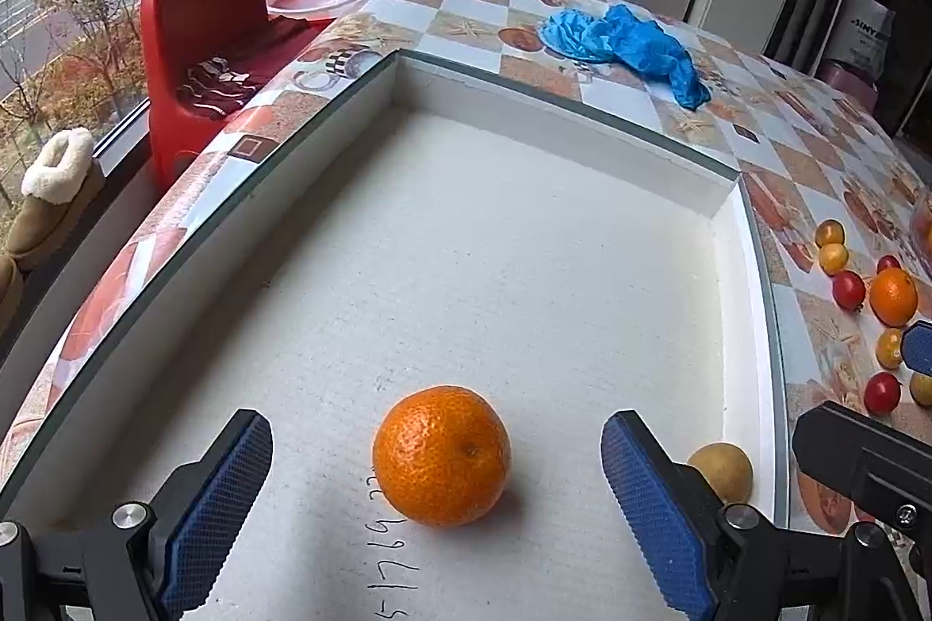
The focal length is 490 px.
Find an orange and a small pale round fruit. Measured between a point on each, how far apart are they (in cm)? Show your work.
Orange: at (441, 448), depth: about 11.4 cm
Small pale round fruit: at (728, 469), depth: about 13.3 cm
Offset across the image: about 9.8 cm
Depth offset = 13.3 - 11.4 = 1.9 cm
Distance = sqrt(offset across the image^2 + depth offset^2) = sqrt(9.8^2 + 1.9^2) = 10.0 cm
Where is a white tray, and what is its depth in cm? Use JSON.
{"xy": [494, 237], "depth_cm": 21.5}
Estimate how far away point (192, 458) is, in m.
0.133
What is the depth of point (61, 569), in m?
0.054
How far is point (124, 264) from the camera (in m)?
0.177
